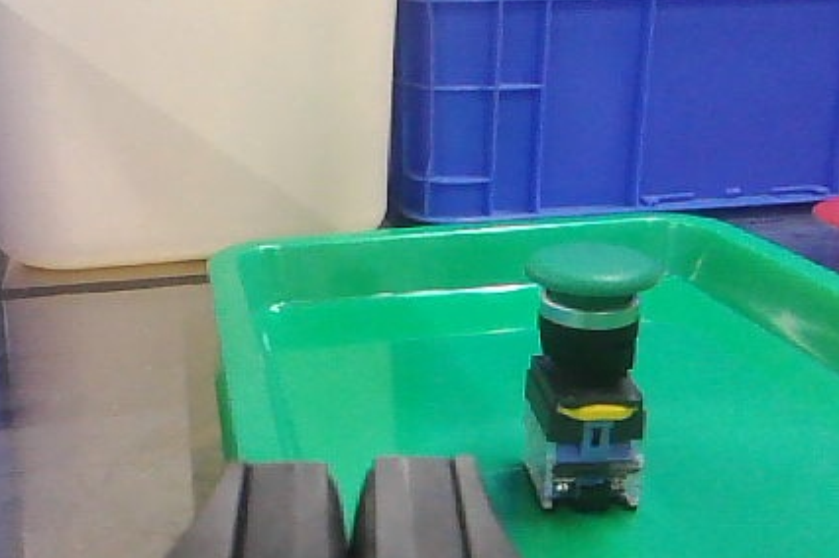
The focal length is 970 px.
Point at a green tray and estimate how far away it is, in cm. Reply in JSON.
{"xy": [806, 557], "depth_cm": 27.2}
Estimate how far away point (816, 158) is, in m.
0.62
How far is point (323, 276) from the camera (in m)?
0.47
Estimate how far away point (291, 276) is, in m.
0.47
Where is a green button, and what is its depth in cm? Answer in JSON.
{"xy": [574, 272], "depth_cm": 27.2}
